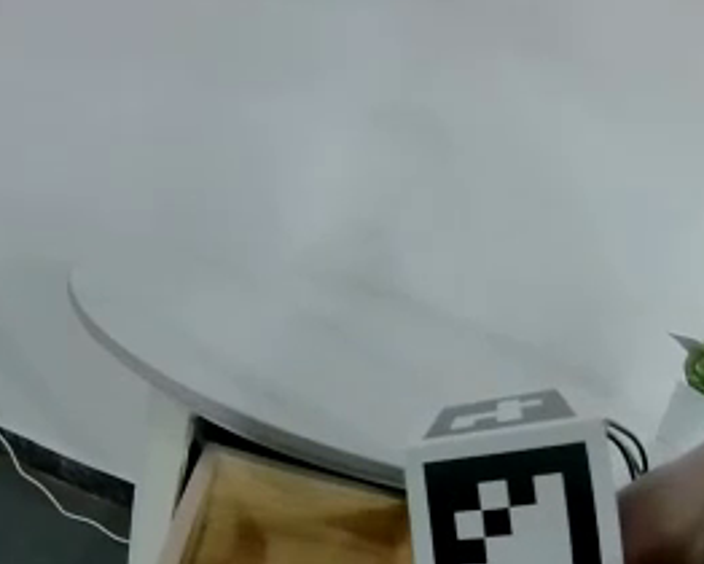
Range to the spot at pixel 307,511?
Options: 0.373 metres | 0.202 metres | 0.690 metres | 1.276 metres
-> 0.373 metres
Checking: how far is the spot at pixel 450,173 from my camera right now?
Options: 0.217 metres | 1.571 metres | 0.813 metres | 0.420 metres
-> 0.813 metres
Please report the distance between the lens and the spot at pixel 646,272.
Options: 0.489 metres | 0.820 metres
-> 0.820 metres
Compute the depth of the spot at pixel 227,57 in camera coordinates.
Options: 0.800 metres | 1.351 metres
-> 0.800 metres
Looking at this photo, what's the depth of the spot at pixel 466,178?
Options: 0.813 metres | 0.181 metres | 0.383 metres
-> 0.813 metres
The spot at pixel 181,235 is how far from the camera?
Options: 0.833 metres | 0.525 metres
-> 0.833 metres
